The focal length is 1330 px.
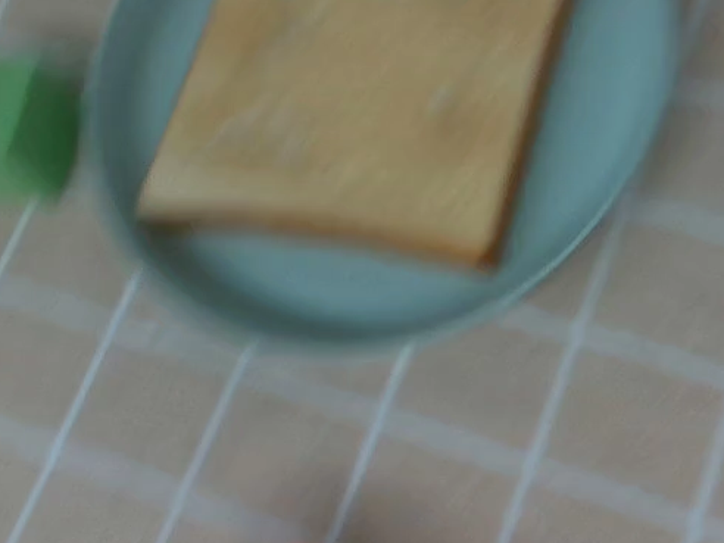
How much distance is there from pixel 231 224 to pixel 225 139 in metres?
0.027

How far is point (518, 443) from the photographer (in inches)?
14.77

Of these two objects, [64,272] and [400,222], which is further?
[64,272]

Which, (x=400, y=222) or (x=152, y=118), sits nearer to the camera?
(x=400, y=222)

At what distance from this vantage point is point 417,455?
0.383 meters

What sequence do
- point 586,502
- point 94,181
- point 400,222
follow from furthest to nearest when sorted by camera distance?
point 94,181
point 400,222
point 586,502

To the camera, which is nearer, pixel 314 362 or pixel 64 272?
pixel 314 362

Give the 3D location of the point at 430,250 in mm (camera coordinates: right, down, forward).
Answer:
(20, -6, 388)

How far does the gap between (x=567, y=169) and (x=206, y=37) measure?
125 mm

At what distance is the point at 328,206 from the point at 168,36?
98mm

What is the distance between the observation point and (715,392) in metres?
0.363

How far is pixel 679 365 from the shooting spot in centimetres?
36.9

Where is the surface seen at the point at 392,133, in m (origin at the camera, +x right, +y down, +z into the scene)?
(0.009, -0.042, 0.401)

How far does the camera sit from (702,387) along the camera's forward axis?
1.196ft

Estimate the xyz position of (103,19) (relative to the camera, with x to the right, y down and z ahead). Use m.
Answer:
(-0.090, -0.088, 0.471)

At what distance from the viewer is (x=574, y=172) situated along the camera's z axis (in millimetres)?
395

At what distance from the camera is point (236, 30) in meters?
0.429

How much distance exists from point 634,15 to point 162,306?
17.2cm

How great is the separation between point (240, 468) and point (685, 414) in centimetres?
13.1

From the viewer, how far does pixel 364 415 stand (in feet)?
1.288

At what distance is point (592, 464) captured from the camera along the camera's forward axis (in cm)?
36.7

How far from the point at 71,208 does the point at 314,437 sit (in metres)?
0.121

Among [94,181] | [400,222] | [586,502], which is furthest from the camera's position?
[94,181]
